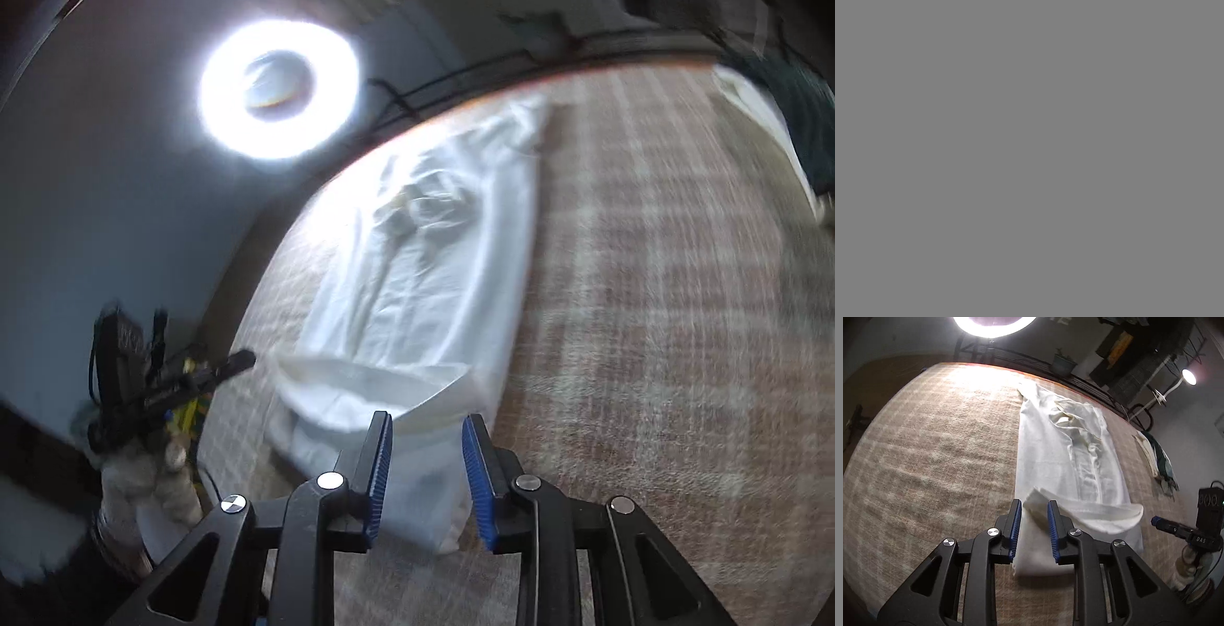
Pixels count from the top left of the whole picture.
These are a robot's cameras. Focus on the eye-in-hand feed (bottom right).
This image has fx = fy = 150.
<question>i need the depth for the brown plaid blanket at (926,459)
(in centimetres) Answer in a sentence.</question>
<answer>That's 16.4 centimetres.</answer>
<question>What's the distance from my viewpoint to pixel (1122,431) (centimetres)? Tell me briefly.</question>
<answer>Approximately 42.5 centimetres.</answer>
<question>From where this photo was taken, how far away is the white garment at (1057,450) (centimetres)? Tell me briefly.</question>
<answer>Approximately 23.9 centimetres.</answer>
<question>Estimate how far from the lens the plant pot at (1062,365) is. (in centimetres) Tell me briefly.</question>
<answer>Close to 67.7 centimetres.</answer>
